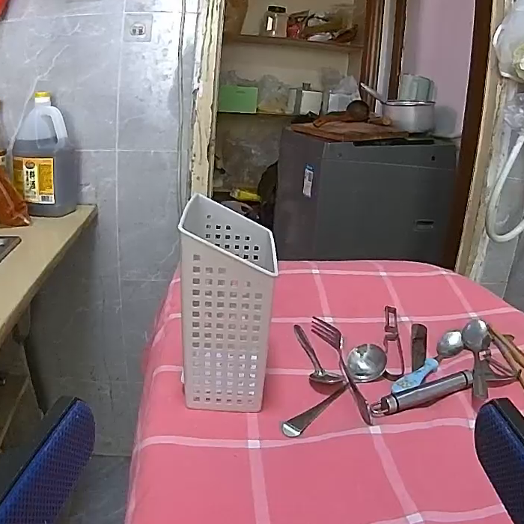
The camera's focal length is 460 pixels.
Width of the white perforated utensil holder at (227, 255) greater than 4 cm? yes
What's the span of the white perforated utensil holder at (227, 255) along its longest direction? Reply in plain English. Measured along its longest side, the white perforated utensil holder at (227, 255) is about 19.2 cm.
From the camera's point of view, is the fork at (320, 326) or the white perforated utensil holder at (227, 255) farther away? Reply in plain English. Between the fork at (320, 326) and the white perforated utensil holder at (227, 255), the one that lies farther from the camera is the fork.
